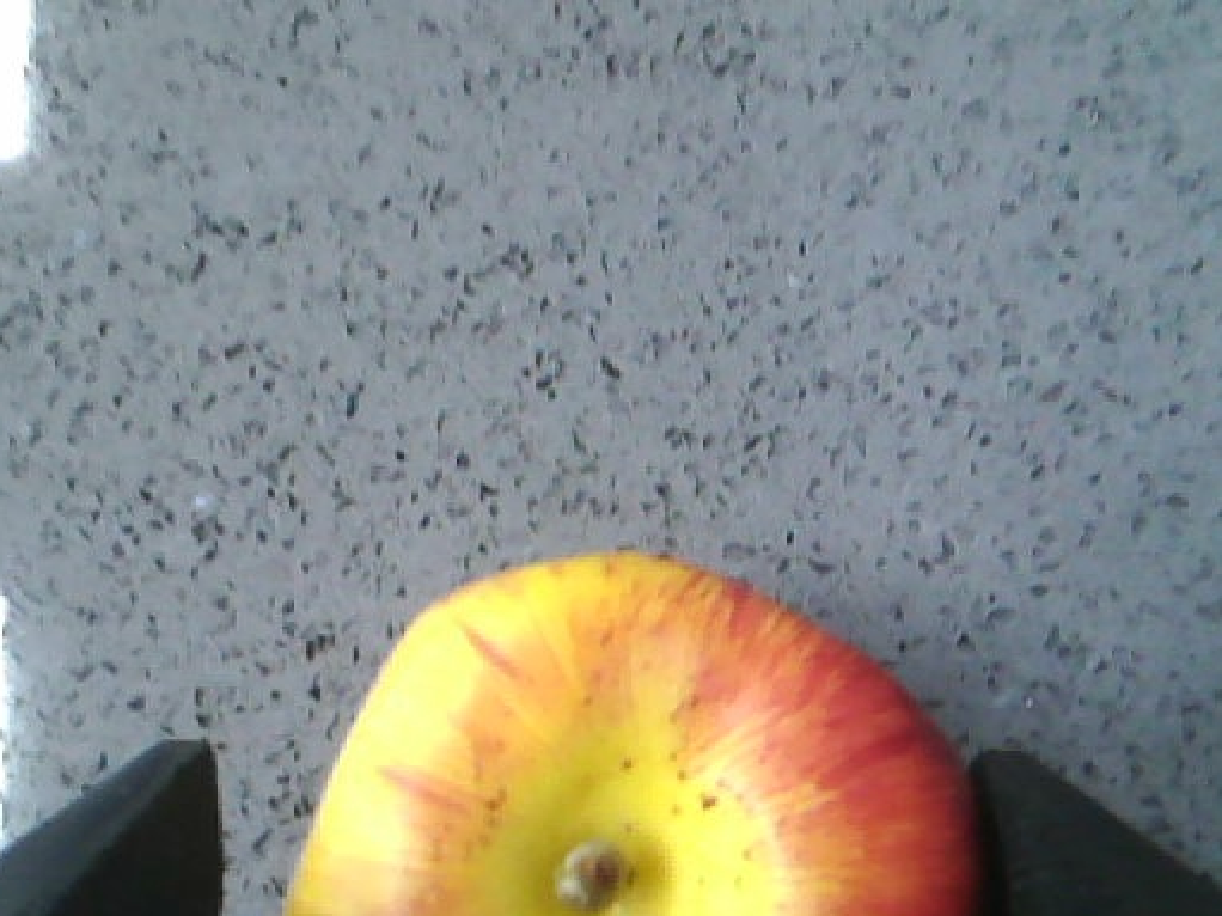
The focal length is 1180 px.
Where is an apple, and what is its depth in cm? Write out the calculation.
Position in the image: (634, 886)
Opposite edges: (304, 850), (974, 850)
Apparent span = 974 - 304 = 670 px
Physical span: about 6.1 cm
Depth = focal length * physical span / apparent span = 1180 * 6.1 / 670 = 10.7 cm
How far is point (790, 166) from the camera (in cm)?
19.4
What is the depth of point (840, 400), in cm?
18.2
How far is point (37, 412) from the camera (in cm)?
18.3
